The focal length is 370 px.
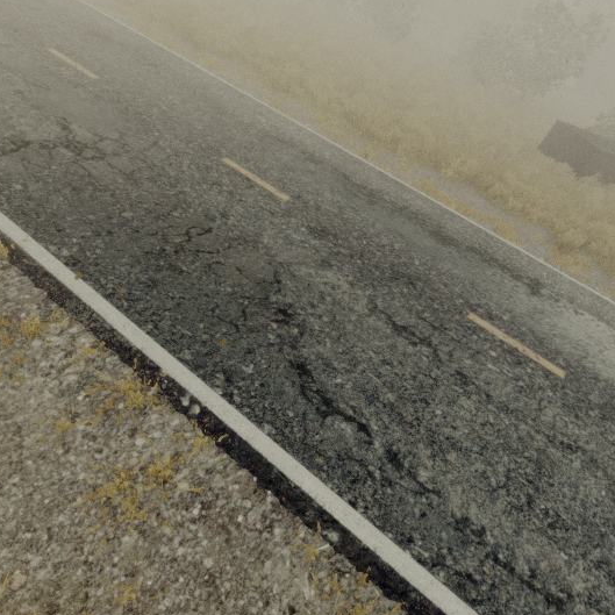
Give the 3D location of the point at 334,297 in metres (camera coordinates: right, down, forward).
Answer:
(0.35, -0.13, 5.02)

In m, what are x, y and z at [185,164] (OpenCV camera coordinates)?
(-2.06, -2.39, 6.30)

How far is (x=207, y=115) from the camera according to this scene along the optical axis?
8012 mm

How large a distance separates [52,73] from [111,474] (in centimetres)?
795

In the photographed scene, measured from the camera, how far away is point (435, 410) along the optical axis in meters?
4.18

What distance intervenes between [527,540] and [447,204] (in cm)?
721

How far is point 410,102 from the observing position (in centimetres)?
1494

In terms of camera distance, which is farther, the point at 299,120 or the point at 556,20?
the point at 556,20

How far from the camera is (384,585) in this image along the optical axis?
295 centimetres

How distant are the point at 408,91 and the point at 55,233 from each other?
1591cm

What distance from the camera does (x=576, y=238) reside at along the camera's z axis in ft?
29.5

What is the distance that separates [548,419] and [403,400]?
6.37ft

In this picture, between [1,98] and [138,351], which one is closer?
[138,351]

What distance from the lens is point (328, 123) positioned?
10.4 metres

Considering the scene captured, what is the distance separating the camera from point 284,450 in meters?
3.41

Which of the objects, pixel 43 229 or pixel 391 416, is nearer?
pixel 391 416

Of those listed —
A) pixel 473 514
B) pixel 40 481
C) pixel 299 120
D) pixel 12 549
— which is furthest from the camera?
pixel 299 120

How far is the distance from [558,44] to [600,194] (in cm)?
1382

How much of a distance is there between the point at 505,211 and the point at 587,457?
744cm

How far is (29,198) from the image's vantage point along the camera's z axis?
4.74 metres

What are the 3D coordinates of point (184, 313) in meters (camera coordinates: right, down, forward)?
(-1.39, 0.07, 4.16)

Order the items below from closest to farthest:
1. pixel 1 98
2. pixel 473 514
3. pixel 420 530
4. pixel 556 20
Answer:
pixel 420 530
pixel 473 514
pixel 1 98
pixel 556 20

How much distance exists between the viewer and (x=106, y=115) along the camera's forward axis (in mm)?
6690
